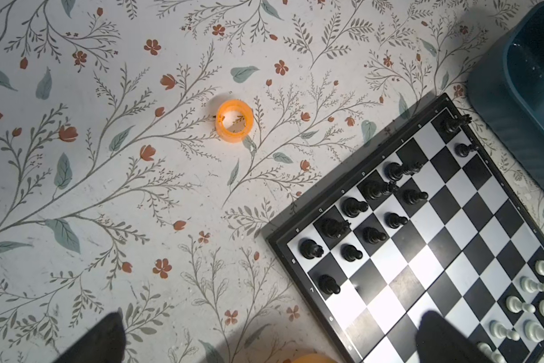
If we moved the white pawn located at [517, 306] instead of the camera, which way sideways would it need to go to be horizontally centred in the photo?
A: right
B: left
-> B
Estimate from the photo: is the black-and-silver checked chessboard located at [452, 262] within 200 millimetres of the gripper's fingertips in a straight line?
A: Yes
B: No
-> B
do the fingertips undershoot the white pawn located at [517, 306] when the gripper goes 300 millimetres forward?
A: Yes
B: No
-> B
